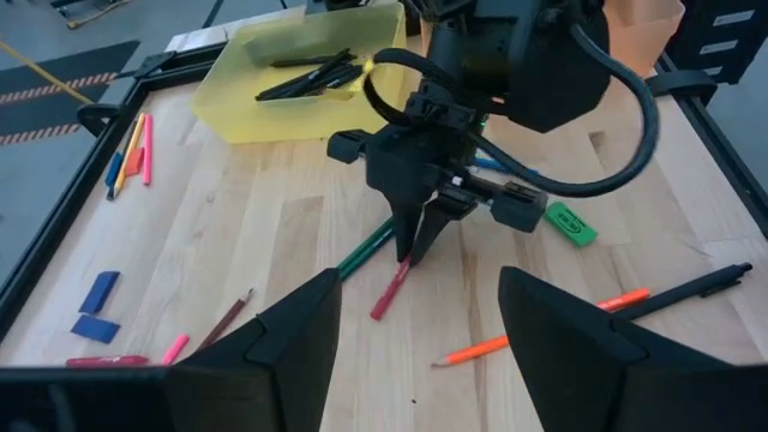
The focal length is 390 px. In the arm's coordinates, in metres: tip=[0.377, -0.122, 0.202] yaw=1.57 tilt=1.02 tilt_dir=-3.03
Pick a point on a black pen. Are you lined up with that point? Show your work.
Black pen: at (721, 280)
Where the gripper would land if lowered vertically: (458, 428)
Error right in the picture ≈ 0.203 m
Error up in the picture ≈ 0.085 m
Picture right, in the arm's axes = (cos(yaw), sin(yaw)) = (cos(1.57), sin(1.57)) = (0.001, 1.000)
Picture up, in the arm's axes = (-sin(yaw), cos(yaw)) = (-1.000, 0.001)
Move = error right · picture right + error up · picture up = 0.203 · (0.001, 1.000) + 0.085 · (-1.000, 0.001) = (-0.085, 0.203) m
Target = tip + move = (0.377, -0.122) + (-0.085, 0.203) = (0.292, 0.081) m
Distance to move = √((-0.085)² + 0.203²) = 0.220 m
Lined up (within 0.02 m)? 0.220 ≥ 0.02, so no
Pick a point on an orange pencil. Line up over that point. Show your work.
Orange pencil: at (636, 295)
Where the gripper would land if lowered vertically: (458, 428)
Error right in the picture ≈ 0.143 m
Error up in the picture ≈ 0.080 m
Picture right, in the arm's axes = (cos(yaw), sin(yaw)) = (cos(1.57), sin(1.57)) = (0.001, 1.000)
Picture up, in the arm's axes = (-sin(yaw), cos(yaw)) = (-1.000, 0.001)
Move = error right · picture right + error up · picture up = 0.143 · (0.001, 1.000) + 0.080 · (-1.000, 0.001) = (-0.080, 0.143) m
Target = tip + move = (0.377, -0.122) + (-0.080, 0.143) = (0.297, 0.021) m
Distance to move = √((-0.080)² + 0.143²) = 0.164 m
Already lined up (within 0.02 m)? 0.164 ≥ 0.02, so no
